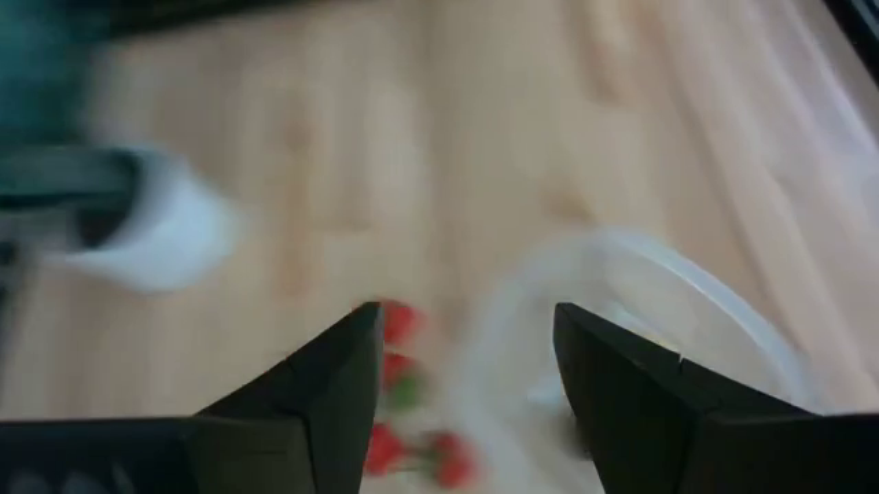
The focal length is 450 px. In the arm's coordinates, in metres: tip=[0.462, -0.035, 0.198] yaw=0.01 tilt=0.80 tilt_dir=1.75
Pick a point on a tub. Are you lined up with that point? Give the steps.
Tub: at (529, 391)
Spot straight below the gripper: (509, 401)
Error right in the image ≈ 0.014 m
Error up in the image ≈ 0.006 m
Image right, in the arm's axes = (cos(yaw), sin(yaw)) = (cos(0.01), sin(0.01)) = (1.000, 0.010)
Image up, in the arm's axes = (-sin(yaw), cos(yaw)) = (-0.010, 1.000)
Move = error right * image right + error up * image up = 0.014 * (1.000, 0.010) + 0.006 * (-0.010, 1.000) = (0.014, 0.006) m
Target = tip + move = (0.462, -0.035) + (0.014, 0.006) = (0.476, -0.029) m
Length of the move = sqrt(0.014^2 + 0.006^2) = 0.015 m
Lined up (within 0.02 m)? 0.015 < 0.02, so yes
